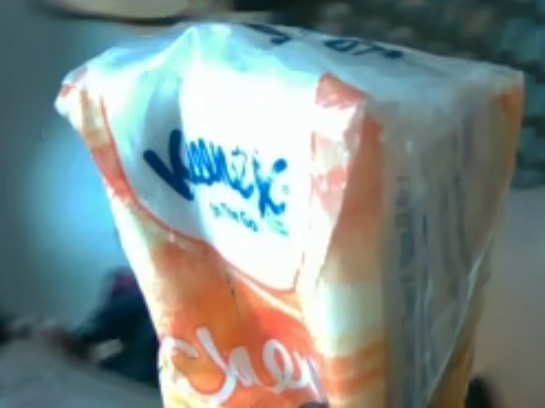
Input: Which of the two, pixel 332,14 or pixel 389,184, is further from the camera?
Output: pixel 332,14
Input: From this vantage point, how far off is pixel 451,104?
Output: 8.1 centimetres
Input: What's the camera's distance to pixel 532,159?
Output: 51.0 centimetres
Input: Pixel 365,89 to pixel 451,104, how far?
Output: 1.4 centimetres
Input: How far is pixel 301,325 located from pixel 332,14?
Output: 39.3 centimetres
